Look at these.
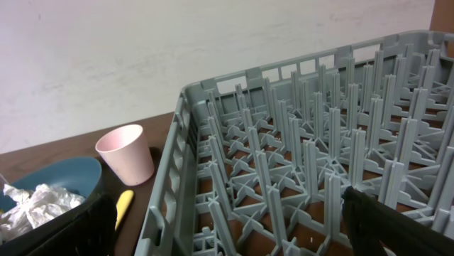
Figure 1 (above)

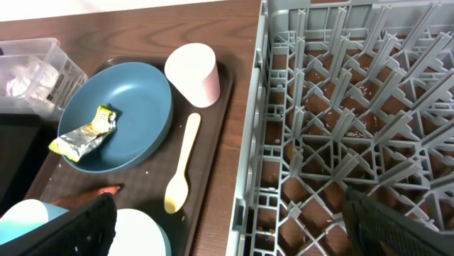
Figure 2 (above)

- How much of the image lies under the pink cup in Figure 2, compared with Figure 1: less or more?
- More
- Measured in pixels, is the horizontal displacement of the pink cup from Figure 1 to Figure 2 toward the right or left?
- Right
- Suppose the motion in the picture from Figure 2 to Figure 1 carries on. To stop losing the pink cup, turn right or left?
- Left
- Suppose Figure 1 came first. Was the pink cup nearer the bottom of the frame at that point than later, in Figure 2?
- Yes
